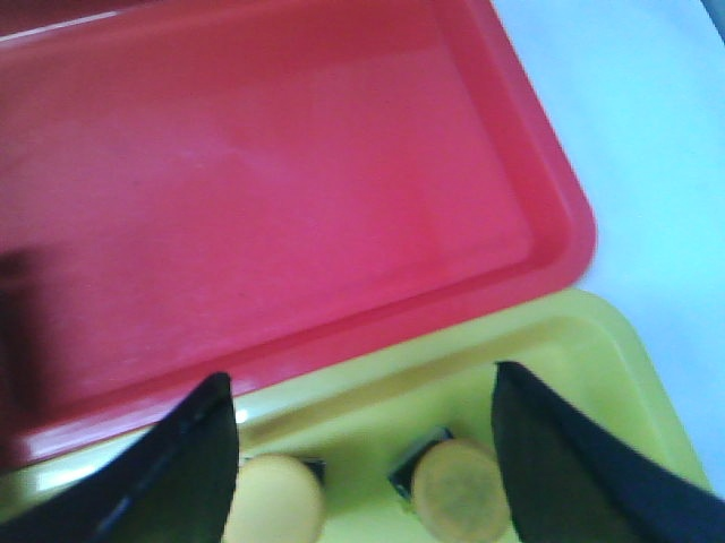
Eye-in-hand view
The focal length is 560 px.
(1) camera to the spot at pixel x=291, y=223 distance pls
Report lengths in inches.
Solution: ~12.3in
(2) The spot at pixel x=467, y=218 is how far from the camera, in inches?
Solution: ~12.6in
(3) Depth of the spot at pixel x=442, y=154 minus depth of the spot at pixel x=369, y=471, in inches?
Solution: ~2.1in
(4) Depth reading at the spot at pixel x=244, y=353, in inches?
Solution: ~11.0in
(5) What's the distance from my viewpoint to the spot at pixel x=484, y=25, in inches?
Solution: ~12.5in
